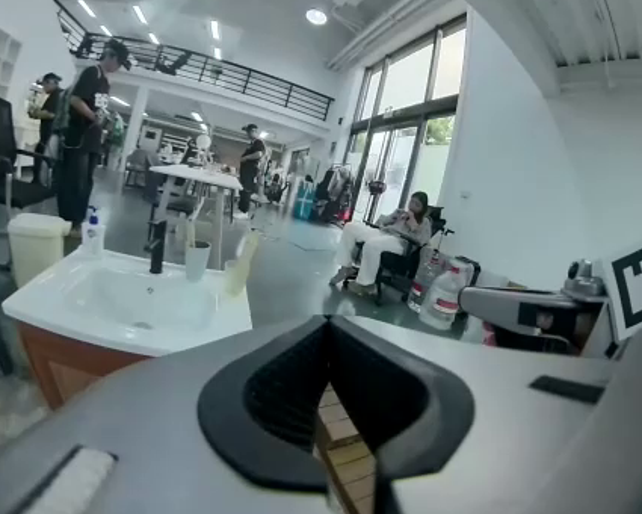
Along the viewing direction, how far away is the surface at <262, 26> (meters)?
4.14 meters

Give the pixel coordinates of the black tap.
<159, 244>

